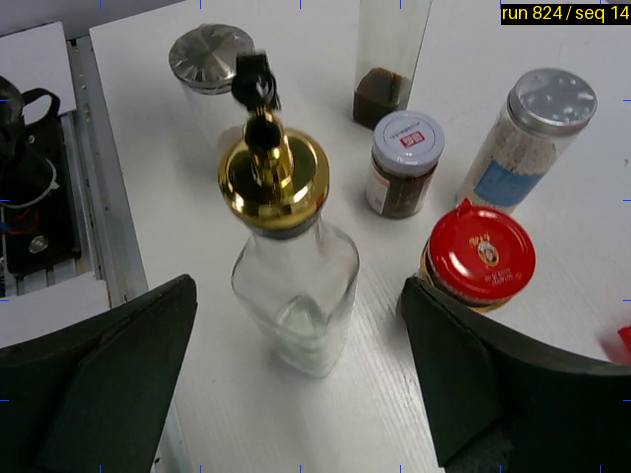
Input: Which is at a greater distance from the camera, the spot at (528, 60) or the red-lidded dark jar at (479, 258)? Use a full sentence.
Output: From the camera's viewpoint, the farther of the spot at (528, 60) and the red-lidded dark jar at (479, 258) is the spot at (528, 60).
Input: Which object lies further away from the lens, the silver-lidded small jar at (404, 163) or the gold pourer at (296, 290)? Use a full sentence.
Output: Seen from the camera, of the silver-lidded small jar at (404, 163) and the gold pourer at (296, 290) the further one is the silver-lidded small jar.
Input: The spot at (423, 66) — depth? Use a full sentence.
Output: From where the picture was taken, the spot at (423, 66) is about 501 millimetres away.
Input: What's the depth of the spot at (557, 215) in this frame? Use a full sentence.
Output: The spot at (557, 215) is at a depth of 399 millimetres.
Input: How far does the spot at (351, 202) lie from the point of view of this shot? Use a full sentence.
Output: In this image, the depth of the spot at (351, 202) is roughly 415 millimetres.
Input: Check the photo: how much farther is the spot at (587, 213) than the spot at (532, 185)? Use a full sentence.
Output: Along the optical axis, the spot at (587, 213) lies beyond the spot at (532, 185) by 68 millimetres.
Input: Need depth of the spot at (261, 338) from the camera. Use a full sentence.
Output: From the viewpoint of this photo, the spot at (261, 338) is 355 millimetres away.
